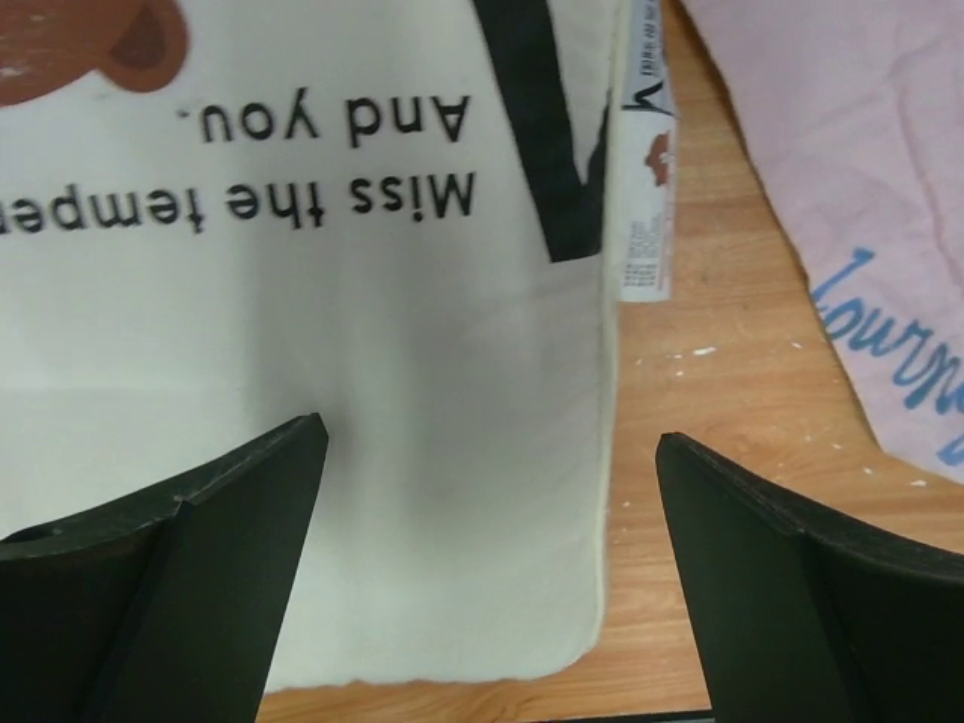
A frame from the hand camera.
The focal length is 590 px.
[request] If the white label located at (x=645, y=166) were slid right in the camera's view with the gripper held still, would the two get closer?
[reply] No.
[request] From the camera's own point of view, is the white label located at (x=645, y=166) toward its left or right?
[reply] Right.
